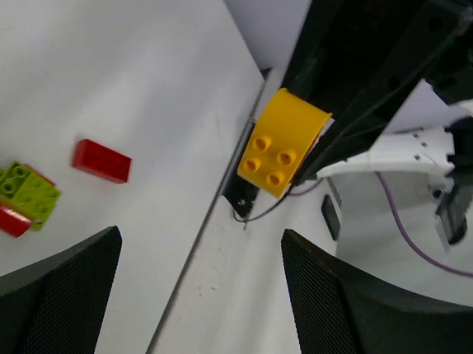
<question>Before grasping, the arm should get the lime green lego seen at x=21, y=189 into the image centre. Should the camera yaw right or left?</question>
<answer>left</answer>
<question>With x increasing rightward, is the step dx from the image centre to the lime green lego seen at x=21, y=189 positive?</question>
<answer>no</answer>
